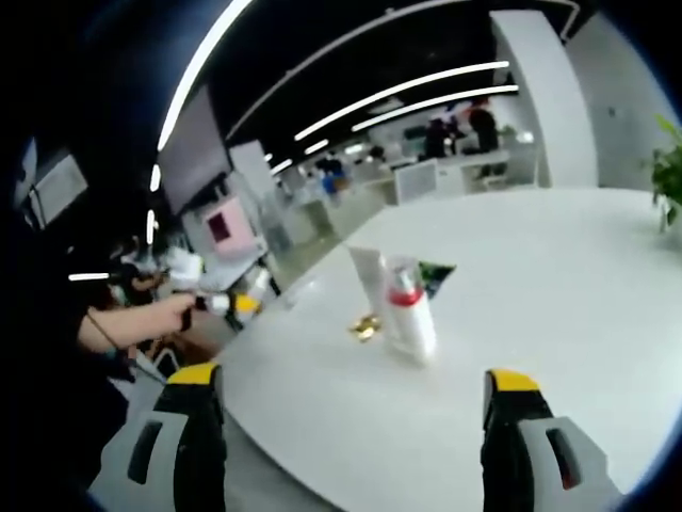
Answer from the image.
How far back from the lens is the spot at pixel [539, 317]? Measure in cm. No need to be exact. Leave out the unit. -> 27
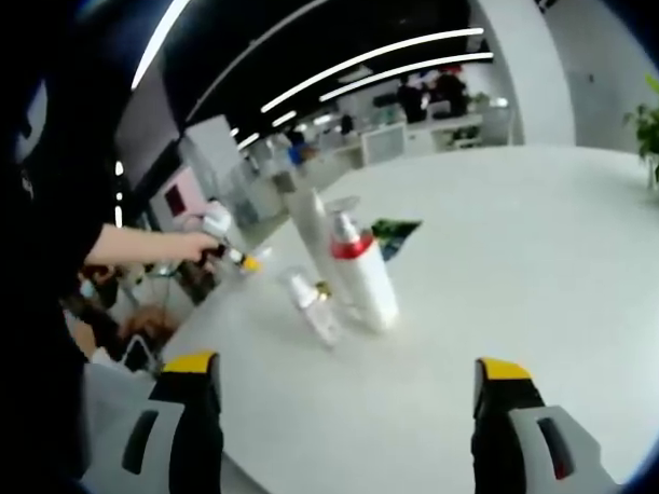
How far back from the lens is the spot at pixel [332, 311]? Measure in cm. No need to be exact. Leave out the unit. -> 34
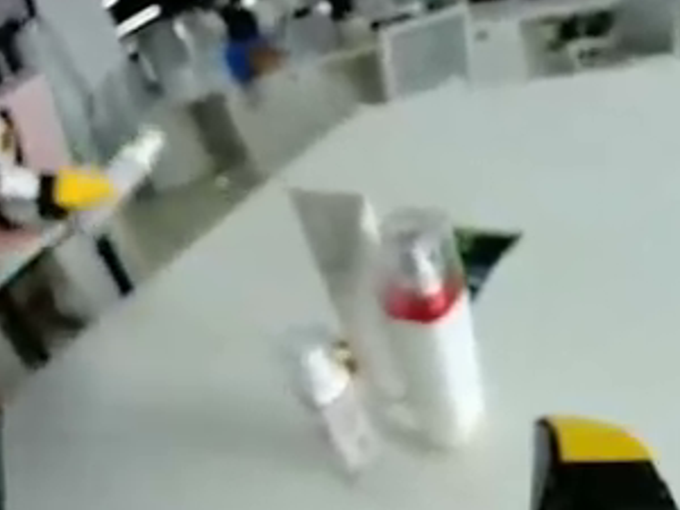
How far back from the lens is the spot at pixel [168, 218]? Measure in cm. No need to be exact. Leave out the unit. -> 337
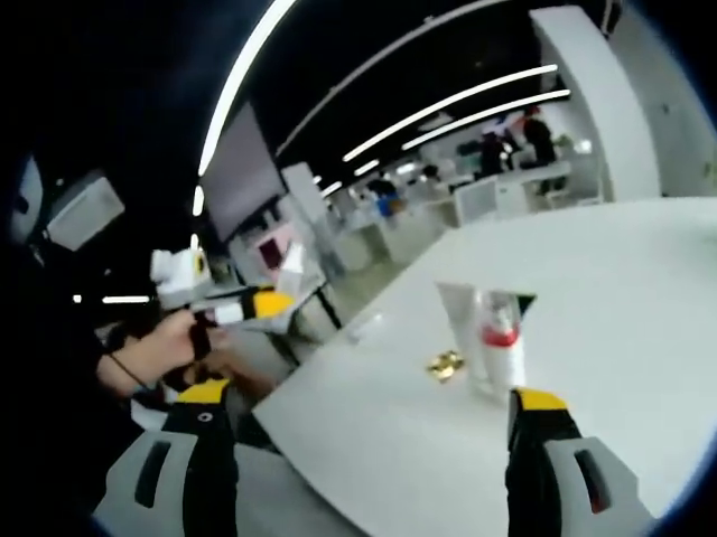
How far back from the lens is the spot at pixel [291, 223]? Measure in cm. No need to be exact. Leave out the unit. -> 74
